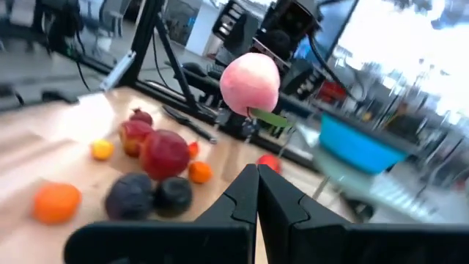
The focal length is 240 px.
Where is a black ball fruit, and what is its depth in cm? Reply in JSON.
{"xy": [129, 198], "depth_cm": 26.6}
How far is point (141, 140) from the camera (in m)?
0.402
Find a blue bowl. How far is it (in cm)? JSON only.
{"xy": [362, 151], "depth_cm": 42.8}
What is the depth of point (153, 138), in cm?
37.9
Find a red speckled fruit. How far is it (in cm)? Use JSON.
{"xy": [165, 157], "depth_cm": 36.6}
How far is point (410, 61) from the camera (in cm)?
384.8
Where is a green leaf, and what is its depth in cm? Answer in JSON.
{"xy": [269, 117], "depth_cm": 29.8}
